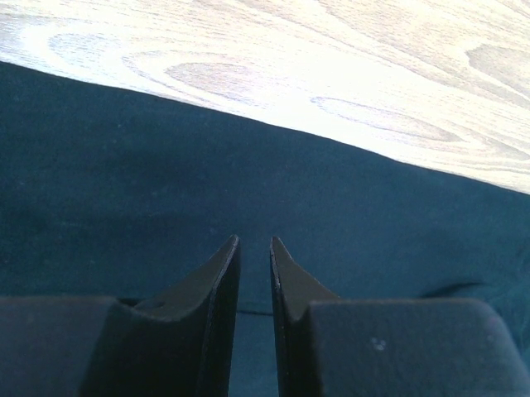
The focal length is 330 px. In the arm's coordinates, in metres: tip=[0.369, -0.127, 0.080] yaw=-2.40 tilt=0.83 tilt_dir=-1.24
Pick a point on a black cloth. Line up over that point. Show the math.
Black cloth: pixel (126, 185)
Where the gripper would land: (218, 221)
Gap right in the image: about -0.053 m
Gap up in the image: about 0.024 m
Image right, in the arm's axes = (cos(yaw), sin(yaw)) = (cos(-2.40), sin(-2.40)) = (-0.737, -0.675)
Image up, in the arm's axes = (-sin(yaw), cos(yaw)) = (0.675, -0.737)
Move = gap right * image right + gap up * image up = -0.053 * (-0.737, -0.675) + 0.024 * (0.675, -0.737) = (0.055, 0.018) m
Target = tip + move = (0.369, -0.127) + (0.055, 0.018) = (0.424, -0.109) m
Length of the move = sqrt(0.055^2 + 0.018^2) = 0.058 m
Already lined up (within 0.02 m)? 0.058 >= 0.02, so no
